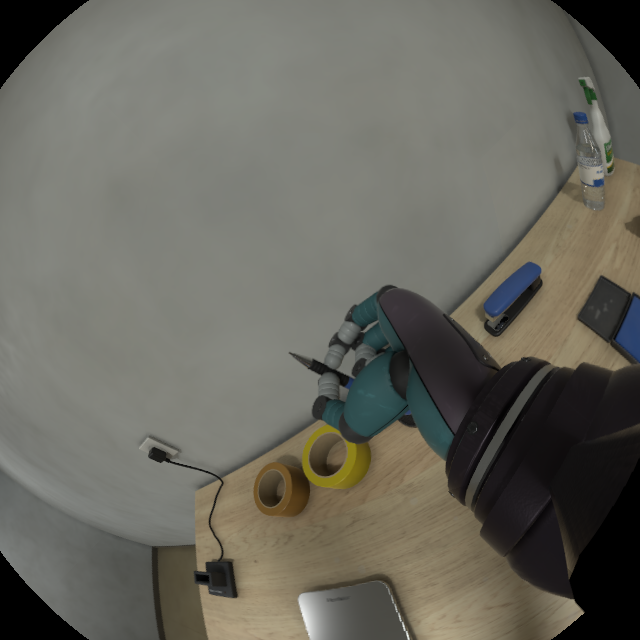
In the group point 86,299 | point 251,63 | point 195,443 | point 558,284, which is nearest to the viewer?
point 251,63

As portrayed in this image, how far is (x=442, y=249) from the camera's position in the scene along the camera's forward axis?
340mm

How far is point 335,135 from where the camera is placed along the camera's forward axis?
0.738 feet

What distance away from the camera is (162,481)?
20.63 inches

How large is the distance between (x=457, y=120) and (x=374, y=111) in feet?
0.486

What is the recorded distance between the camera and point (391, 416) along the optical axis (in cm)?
9.7

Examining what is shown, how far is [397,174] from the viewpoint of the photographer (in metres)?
0.265

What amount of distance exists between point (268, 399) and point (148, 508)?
1.074 m

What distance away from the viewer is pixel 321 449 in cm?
38.1

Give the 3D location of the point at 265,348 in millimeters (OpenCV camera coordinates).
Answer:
(-83, 44, 356)

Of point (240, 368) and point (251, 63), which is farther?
point (240, 368)

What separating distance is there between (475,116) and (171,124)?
1.446 ft

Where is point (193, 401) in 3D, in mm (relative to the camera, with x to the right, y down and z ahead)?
(-233, 150, 378)

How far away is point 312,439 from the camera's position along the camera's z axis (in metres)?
0.377

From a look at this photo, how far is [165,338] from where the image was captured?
30.4cm

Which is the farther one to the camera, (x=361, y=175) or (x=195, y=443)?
(x=195, y=443)

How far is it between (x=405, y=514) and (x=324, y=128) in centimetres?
51.2

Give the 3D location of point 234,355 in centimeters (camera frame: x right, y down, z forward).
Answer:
(-13.2, 5.5, 34.9)

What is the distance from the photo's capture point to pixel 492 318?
0.958 feet

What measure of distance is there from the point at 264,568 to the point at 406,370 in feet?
1.720

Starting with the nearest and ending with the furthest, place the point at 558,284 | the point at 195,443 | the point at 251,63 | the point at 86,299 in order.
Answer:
the point at 251,63 → the point at 86,299 → the point at 558,284 → the point at 195,443

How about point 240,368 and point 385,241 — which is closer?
point 385,241

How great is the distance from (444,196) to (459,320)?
8.50 inches
